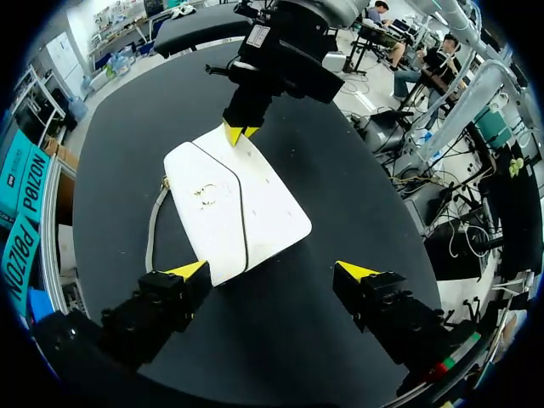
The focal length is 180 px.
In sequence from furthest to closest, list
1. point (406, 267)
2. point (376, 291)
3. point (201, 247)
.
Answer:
point (406, 267) → point (201, 247) → point (376, 291)

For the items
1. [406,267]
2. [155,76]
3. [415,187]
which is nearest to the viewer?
[406,267]

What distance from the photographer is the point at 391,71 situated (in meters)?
2.088

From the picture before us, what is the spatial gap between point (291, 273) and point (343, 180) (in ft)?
0.549

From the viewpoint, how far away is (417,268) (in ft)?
0.757

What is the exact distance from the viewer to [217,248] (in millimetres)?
185

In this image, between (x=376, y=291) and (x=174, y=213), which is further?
(x=174, y=213)

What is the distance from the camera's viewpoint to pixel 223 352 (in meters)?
0.184

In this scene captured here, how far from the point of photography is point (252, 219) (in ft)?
0.640

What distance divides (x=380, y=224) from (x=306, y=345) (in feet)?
0.722

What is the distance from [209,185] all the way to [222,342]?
0.723 feet

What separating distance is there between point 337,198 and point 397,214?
0.405 ft

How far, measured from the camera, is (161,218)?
246 mm

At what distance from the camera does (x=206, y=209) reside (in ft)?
0.653

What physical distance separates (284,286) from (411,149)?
1.178 meters

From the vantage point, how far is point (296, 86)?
0.404 feet

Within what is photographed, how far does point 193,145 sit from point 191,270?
195 mm

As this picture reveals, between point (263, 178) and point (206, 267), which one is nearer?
point (206, 267)

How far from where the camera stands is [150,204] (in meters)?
0.252

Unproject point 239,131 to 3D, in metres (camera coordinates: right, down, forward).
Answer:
(-0.042, -0.091, 0.217)

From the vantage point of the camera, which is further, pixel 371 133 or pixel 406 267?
pixel 371 133

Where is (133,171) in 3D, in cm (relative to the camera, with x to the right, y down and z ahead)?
(-27.0, -6.0, 27.1)

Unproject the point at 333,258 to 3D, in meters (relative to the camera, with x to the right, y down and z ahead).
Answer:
(0.088, 0.081, 0.237)
